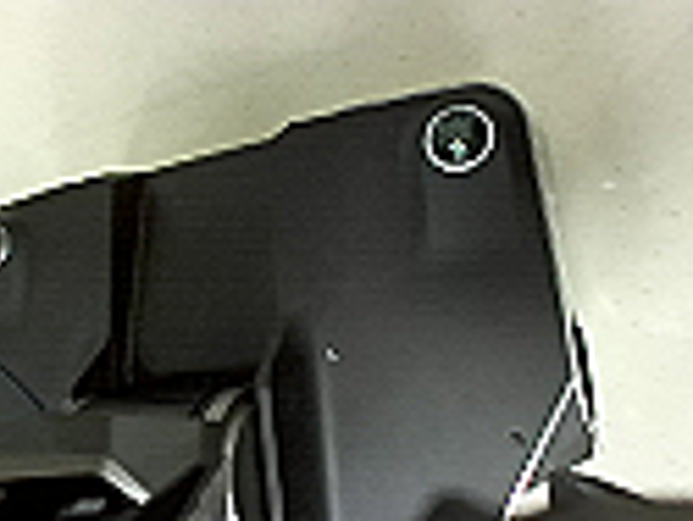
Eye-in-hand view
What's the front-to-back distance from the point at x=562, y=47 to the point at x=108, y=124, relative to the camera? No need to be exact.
Around 21 cm.

